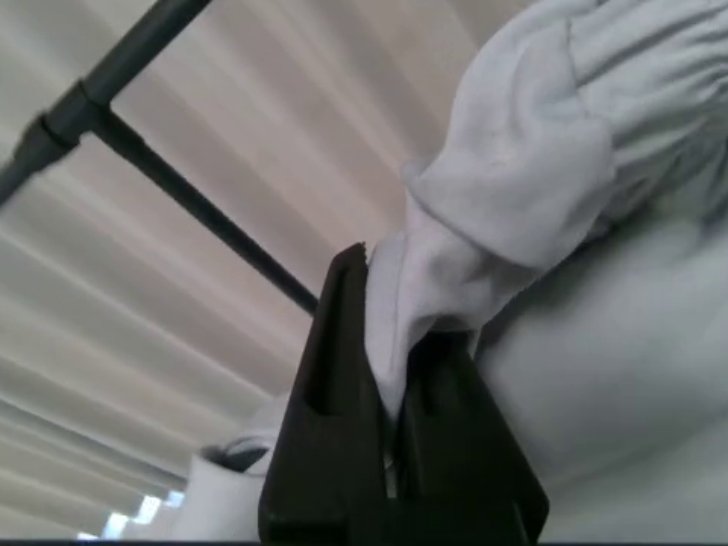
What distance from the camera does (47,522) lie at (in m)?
1.699

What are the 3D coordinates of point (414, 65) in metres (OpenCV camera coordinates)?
(0.105, -0.438, 1.050)

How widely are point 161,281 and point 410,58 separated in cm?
80.9

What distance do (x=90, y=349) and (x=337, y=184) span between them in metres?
0.816

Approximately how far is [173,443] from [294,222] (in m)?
0.906

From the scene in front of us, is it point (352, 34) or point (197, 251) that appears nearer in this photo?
point (352, 34)

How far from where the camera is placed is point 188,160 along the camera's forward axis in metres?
1.071

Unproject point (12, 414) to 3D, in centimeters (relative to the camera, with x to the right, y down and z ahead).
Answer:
(-102.7, 41.5, 135.6)

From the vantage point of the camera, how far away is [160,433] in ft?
5.067

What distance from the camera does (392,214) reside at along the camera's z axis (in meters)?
1.263

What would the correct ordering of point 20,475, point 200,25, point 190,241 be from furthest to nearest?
point 20,475 → point 190,241 → point 200,25

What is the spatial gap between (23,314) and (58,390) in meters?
0.283

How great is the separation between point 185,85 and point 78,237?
460mm

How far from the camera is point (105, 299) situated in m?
1.224

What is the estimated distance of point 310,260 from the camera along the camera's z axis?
1.280 meters

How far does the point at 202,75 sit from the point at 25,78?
1.097ft

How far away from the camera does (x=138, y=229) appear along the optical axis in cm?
114.5

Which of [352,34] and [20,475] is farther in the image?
[20,475]

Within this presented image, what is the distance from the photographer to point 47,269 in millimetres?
1145

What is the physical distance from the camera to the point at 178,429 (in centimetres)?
155.5

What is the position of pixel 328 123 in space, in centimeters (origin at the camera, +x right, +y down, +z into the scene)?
(-8.1, -33.2, 109.1)

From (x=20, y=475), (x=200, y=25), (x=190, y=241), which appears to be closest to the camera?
(x=200, y=25)

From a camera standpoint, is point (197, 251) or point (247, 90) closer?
point (247, 90)
